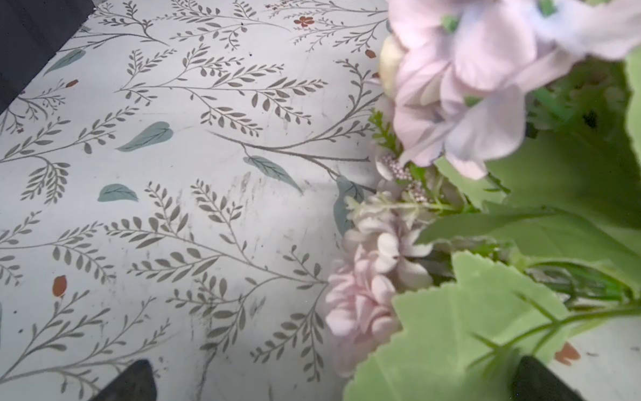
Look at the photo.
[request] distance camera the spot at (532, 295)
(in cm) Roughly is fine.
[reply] 10 cm or so.
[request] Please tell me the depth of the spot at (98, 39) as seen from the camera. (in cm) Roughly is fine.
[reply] It's about 28 cm away.
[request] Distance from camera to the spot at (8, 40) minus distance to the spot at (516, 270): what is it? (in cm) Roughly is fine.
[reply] About 20 cm.
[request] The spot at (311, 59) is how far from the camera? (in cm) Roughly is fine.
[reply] 25 cm from the camera.
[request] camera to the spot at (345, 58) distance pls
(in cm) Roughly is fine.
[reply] 25 cm from the camera.
